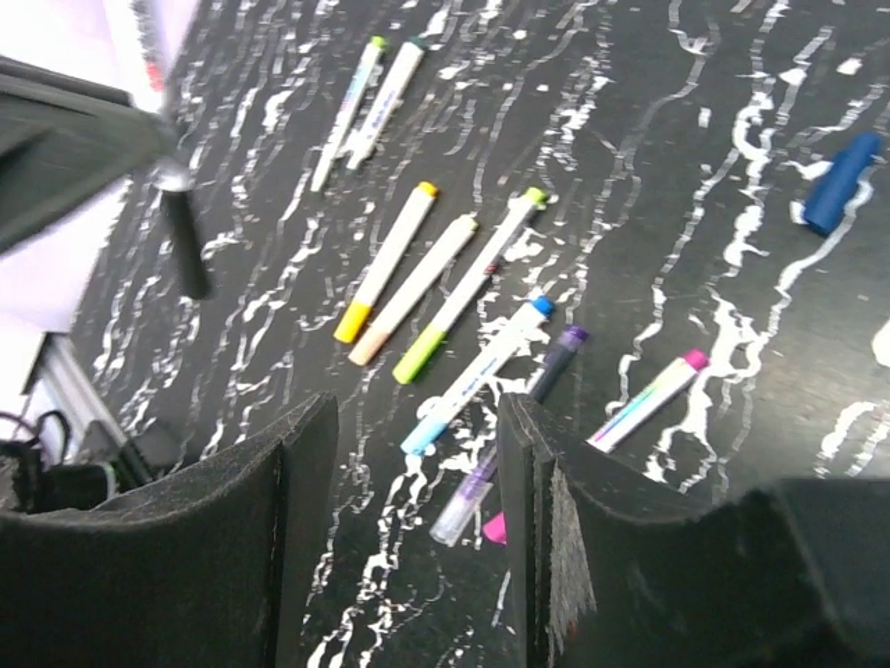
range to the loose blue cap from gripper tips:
203 mm
